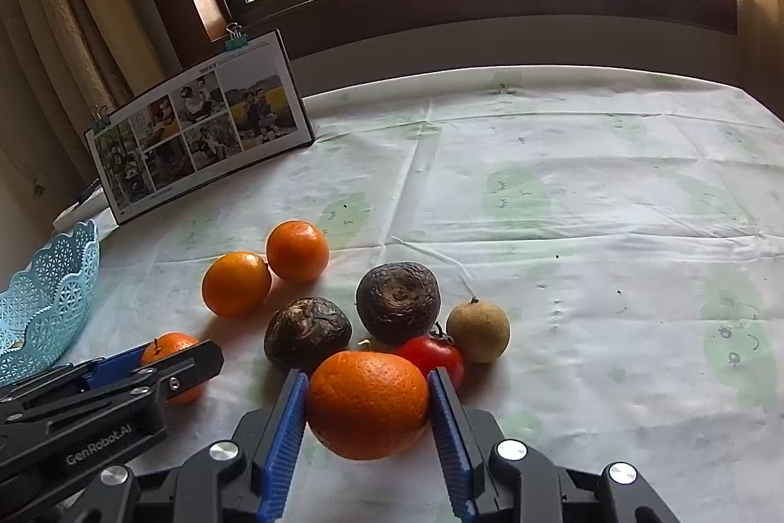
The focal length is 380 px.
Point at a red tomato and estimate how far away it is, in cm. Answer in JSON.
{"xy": [434, 349], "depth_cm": 14.0}
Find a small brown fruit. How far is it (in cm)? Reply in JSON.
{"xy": [479, 327], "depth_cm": 14.3}
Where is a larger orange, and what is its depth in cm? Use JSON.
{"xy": [365, 399], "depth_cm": 10.1}
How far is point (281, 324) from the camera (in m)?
0.171
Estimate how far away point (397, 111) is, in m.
0.391
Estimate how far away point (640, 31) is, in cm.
44.7
